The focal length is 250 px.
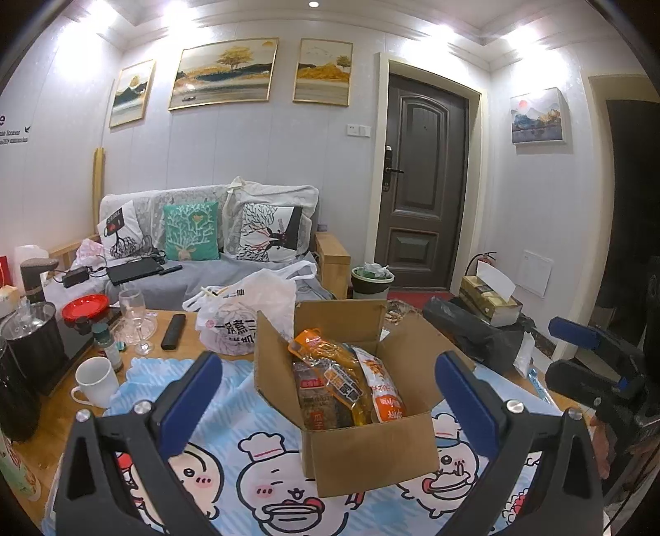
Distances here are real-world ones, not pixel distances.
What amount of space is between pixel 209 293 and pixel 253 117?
5.149ft

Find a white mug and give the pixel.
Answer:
(97,382)

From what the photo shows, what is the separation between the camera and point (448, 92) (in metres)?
1.739

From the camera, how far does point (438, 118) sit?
6.006ft

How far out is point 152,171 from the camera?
1.477m

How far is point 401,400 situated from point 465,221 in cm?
227.5

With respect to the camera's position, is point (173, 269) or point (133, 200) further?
point (133, 200)

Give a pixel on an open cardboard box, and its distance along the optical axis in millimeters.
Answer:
[371,450], 206 millimeters

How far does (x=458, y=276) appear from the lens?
2240 mm

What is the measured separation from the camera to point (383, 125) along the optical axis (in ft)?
5.323

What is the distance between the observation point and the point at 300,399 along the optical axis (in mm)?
282

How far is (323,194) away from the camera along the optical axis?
174.5 centimetres

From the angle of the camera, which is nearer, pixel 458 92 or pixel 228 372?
pixel 228 372

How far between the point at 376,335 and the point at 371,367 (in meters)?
0.072

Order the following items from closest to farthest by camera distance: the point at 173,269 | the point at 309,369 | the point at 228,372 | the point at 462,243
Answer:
the point at 309,369
the point at 228,372
the point at 173,269
the point at 462,243

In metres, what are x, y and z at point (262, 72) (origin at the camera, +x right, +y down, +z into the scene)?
(-0.493, -1.527, 1.350)

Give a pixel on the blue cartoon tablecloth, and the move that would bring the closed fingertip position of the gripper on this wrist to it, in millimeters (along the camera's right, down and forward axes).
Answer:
[248,474], offset (-105, 217, 111)

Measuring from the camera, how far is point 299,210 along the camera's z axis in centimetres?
158.6

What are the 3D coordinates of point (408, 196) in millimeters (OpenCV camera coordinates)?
(690, -729, 2051)

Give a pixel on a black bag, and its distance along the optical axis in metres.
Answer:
[474, 334], 0.474 metres

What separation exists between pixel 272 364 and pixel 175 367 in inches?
12.28
